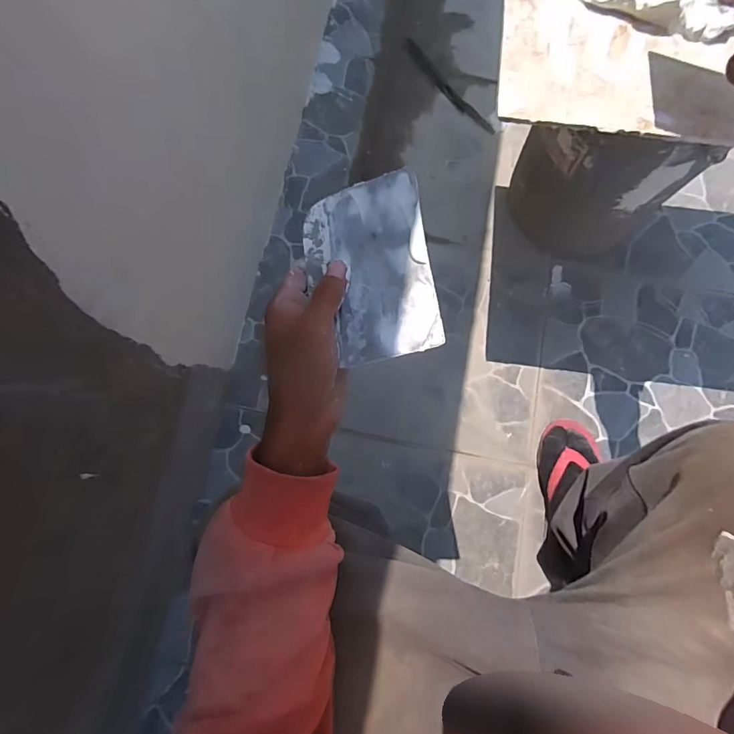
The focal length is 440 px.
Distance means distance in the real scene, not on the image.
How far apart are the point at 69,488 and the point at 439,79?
969 millimetres

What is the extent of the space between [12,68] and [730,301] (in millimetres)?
1055

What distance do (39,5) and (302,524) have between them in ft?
1.33

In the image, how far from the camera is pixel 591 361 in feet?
2.57

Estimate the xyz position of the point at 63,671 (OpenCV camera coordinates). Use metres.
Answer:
(-0.292, 0.294, 0.420)

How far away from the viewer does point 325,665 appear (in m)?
0.31

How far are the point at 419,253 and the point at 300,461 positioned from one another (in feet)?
0.56

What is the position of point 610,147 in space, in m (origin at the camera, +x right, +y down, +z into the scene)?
(0.330, -0.297, 0.589)

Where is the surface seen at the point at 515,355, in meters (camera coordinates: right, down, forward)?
(0.268, -0.020, 0.789)

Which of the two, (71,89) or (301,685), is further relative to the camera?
(71,89)

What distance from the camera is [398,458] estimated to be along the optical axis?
0.74m

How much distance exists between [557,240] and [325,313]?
68.2 centimetres

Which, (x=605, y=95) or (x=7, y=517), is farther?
(x=605, y=95)

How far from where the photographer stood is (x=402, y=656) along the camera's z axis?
0.37 meters

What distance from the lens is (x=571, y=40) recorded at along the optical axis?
1.599 feet

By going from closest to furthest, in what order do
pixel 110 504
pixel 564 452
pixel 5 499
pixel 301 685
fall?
pixel 301 685 < pixel 5 499 < pixel 110 504 < pixel 564 452

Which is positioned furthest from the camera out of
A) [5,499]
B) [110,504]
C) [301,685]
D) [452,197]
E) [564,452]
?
[452,197]

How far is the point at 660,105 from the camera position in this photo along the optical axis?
0.47m

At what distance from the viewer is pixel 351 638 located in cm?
34.8

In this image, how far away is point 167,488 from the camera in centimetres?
55.4

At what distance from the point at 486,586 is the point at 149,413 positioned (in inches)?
22.48

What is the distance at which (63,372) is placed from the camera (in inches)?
14.16

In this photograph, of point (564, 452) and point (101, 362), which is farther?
point (564, 452)
